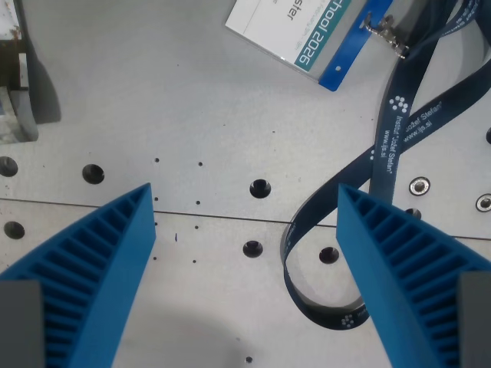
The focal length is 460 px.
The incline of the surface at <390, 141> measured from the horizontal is 7°.
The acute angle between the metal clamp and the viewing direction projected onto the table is 53°.
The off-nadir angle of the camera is 24°.
